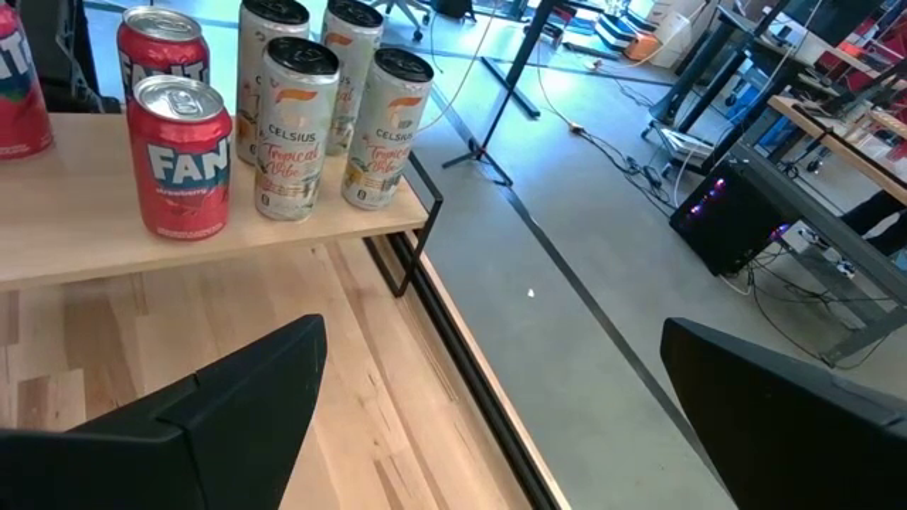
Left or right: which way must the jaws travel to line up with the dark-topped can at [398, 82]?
left
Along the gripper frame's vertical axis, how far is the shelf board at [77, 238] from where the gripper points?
down 2.2 inches
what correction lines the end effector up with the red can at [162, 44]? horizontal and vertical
left 9.8 inches / up 3.4 inches
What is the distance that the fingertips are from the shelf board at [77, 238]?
approximately 15.5 inches
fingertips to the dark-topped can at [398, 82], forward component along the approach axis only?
approximately 12.5 inches
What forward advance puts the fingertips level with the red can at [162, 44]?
approximately 11.7 inches
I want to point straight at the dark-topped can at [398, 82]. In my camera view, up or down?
up
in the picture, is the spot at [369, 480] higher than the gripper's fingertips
no
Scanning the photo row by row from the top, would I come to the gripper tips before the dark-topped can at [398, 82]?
no
